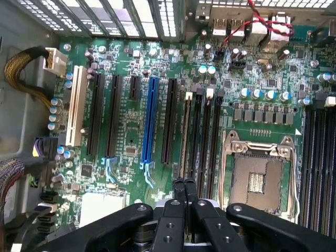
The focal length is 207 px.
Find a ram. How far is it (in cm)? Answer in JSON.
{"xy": [187, 134], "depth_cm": 21.7}
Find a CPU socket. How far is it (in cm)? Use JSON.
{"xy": [258, 180], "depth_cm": 21.1}
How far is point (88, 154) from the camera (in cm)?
21.8
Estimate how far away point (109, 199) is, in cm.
21.9
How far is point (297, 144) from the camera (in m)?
0.21
